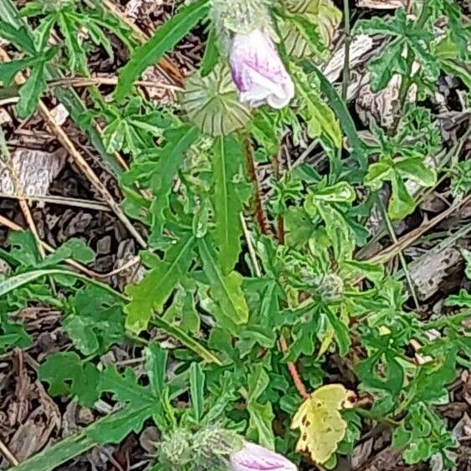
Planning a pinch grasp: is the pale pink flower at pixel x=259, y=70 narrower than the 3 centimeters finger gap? Yes.
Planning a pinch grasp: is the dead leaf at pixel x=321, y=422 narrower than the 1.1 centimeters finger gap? No.
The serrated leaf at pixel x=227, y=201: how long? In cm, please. ~4.8 centimeters.
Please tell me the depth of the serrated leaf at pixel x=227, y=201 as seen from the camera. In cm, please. ~62.6 centimeters.
